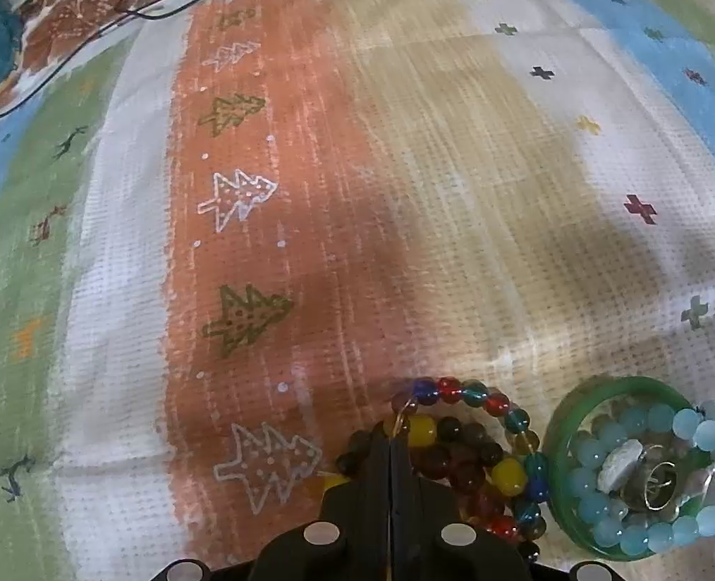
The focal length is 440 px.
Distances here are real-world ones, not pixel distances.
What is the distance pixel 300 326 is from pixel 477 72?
184mm

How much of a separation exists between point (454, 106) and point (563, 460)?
0.184 meters

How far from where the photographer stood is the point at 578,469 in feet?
0.425

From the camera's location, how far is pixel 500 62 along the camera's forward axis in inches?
9.24

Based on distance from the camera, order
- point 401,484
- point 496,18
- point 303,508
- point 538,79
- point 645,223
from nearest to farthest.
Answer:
point 401,484
point 303,508
point 645,223
point 538,79
point 496,18

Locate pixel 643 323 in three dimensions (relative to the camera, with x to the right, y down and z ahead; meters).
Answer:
(0.117, 0.010, 0.150)

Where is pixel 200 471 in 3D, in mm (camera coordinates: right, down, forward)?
(-63, 69, 151)

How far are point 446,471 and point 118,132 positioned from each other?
11.44 inches

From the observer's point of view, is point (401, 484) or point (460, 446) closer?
point (401, 484)

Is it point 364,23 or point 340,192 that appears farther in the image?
point 364,23

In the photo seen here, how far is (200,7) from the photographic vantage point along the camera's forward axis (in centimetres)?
32.9

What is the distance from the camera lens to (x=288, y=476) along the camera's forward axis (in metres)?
0.149

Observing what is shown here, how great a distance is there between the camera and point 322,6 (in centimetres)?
28.9

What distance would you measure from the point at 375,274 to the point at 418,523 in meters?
0.117

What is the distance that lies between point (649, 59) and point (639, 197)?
0.156 m

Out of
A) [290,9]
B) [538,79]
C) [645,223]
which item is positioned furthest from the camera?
[290,9]

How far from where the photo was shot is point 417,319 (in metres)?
0.168

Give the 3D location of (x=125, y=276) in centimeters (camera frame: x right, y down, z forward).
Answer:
(-11.9, -1.0, 20.1)

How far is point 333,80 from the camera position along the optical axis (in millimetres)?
242

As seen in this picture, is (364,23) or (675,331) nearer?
(675,331)

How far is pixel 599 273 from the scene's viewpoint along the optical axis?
162 millimetres

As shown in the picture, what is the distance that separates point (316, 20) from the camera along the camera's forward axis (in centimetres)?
27.8

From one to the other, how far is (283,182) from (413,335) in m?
0.104
